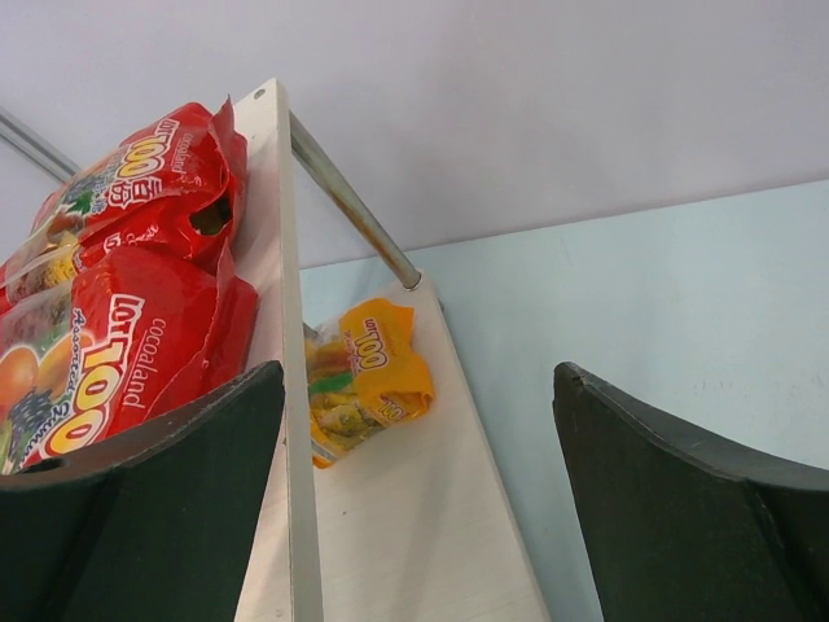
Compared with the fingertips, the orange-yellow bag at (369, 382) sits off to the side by 0.048 m left.
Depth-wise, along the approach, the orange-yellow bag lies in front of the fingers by 0.178 m.
